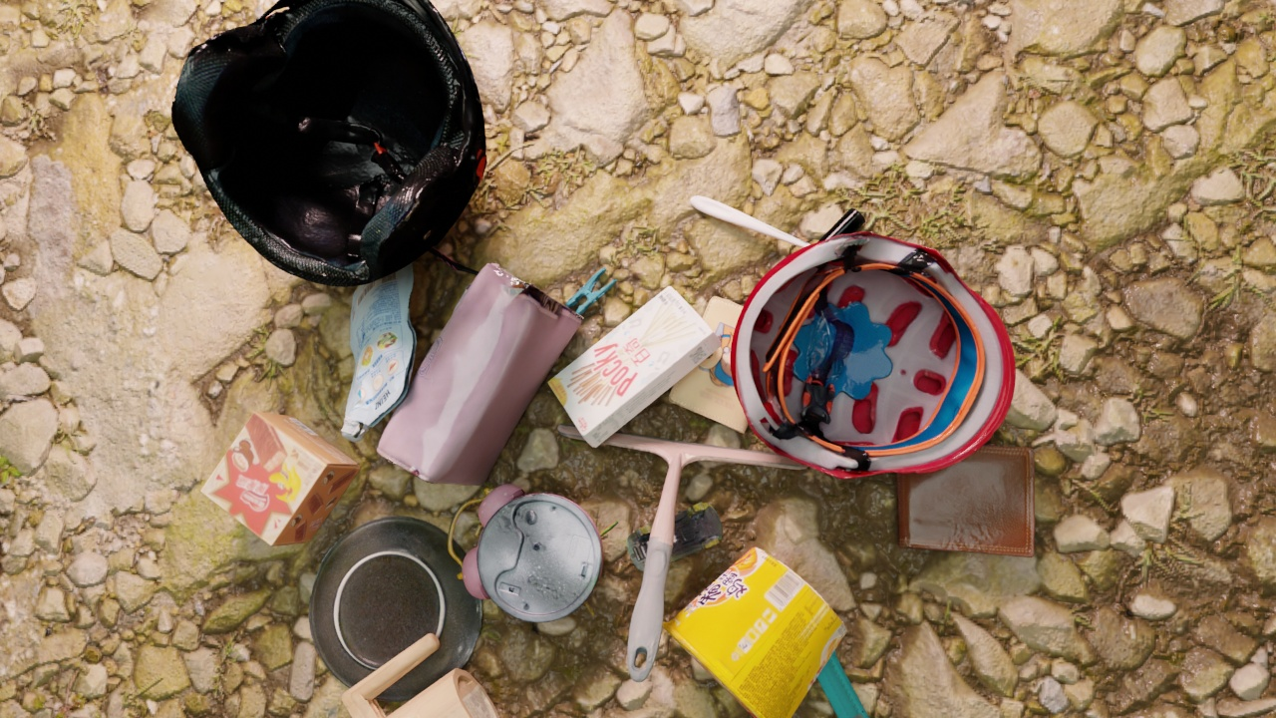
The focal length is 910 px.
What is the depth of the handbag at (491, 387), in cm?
85.0
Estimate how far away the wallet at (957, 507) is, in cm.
84.1
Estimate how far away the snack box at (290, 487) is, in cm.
89.7
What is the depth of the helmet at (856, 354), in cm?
81.7
